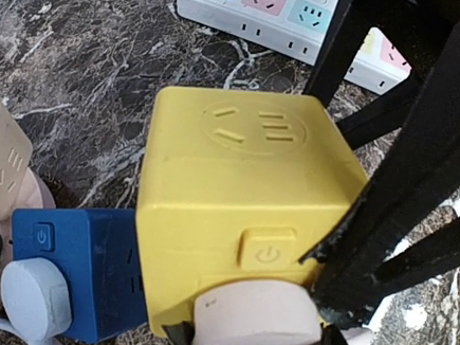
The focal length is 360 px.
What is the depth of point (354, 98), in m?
0.300
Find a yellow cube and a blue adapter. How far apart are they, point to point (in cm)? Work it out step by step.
Yellow cube: at (250, 175), depth ≈ 8.3 cm
Blue adapter: at (90, 243), depth ≈ 13.5 cm
Offset across the image ≈ 7.4 cm
Depth offset = 13.5 - 8.3 = 5.2 cm
Distance = √(offset across the image² + depth offset²) = √(7.4² + 5.2²) = 9.0 cm
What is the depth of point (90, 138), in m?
0.245
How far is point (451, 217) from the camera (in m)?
0.266
